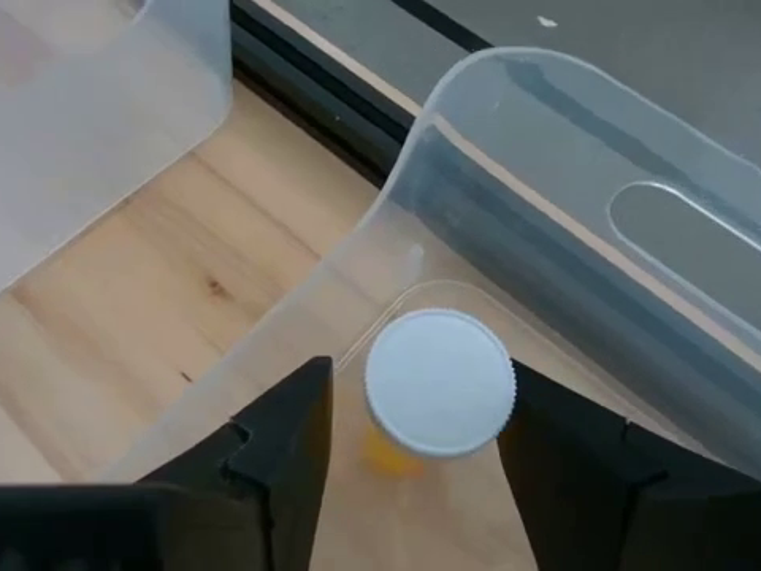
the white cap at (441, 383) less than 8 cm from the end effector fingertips Yes.
